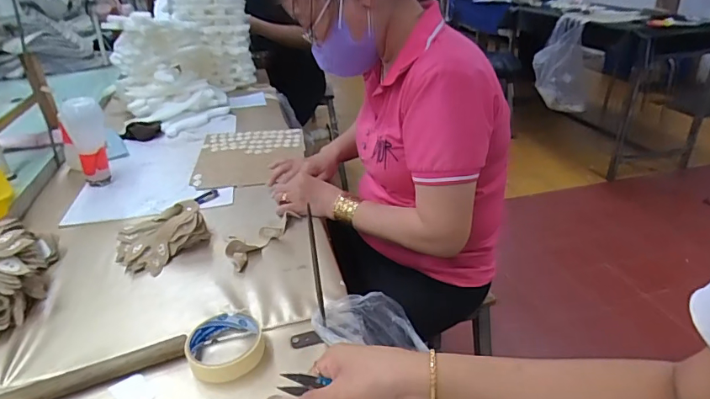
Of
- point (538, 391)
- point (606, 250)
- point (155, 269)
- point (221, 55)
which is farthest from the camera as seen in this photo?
point (606, 250)

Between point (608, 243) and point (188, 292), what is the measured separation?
1.816 m

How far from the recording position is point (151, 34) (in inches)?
49.28

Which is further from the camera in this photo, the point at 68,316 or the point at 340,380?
the point at 68,316

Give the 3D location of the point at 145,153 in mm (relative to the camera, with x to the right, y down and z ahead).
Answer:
(-498, -109, 1122)

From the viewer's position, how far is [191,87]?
4.267 feet

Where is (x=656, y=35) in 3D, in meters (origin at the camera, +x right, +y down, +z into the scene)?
(1.282, -0.696, 2.001)

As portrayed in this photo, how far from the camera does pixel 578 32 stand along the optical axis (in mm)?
2399

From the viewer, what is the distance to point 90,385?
509 millimetres

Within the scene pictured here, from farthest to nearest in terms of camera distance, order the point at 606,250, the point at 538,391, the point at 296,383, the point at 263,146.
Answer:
the point at 606,250 → the point at 263,146 → the point at 296,383 → the point at 538,391

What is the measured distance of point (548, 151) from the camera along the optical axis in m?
2.470

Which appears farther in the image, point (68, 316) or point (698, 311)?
point (68, 316)

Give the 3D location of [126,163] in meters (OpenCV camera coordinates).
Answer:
(-0.520, -0.081, 1.071)

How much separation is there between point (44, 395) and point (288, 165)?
1.701ft

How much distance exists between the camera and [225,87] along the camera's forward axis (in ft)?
5.095

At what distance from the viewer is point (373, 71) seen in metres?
0.843

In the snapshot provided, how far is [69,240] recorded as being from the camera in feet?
2.536

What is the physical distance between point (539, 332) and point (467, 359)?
4.506 ft

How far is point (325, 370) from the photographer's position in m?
0.412

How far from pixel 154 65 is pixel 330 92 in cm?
98.1

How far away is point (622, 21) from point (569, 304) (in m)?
1.494

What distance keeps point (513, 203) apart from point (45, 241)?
6.329ft

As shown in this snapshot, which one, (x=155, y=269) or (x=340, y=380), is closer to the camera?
(x=340, y=380)
